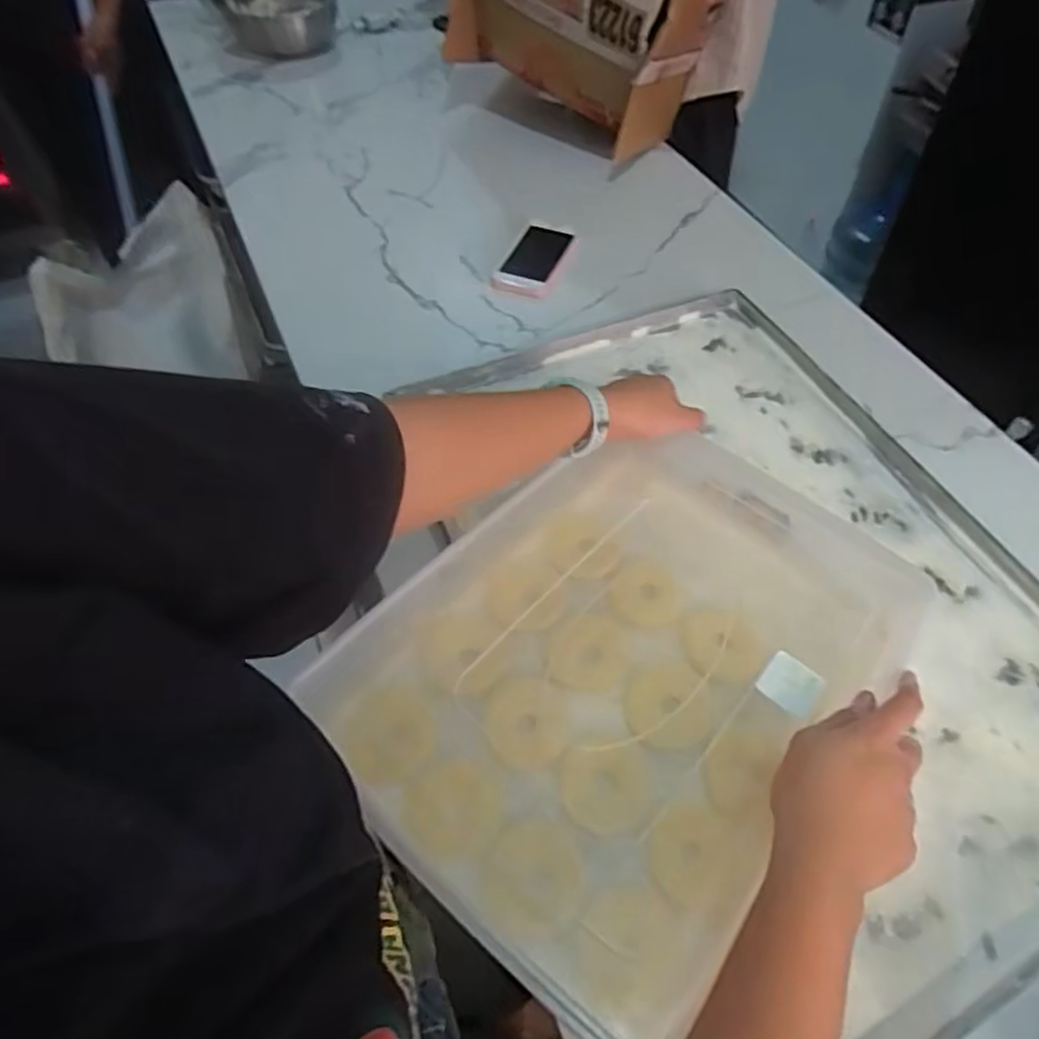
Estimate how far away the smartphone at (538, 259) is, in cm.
86.7
